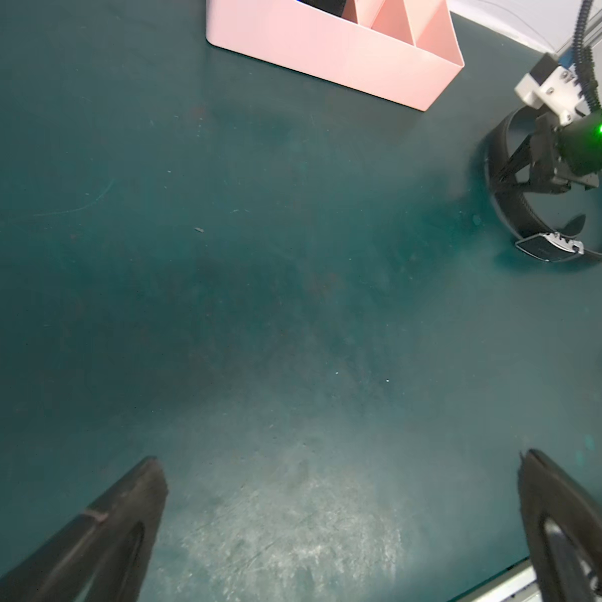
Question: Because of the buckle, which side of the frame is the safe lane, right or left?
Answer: Left

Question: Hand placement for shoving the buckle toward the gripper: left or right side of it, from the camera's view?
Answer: Right

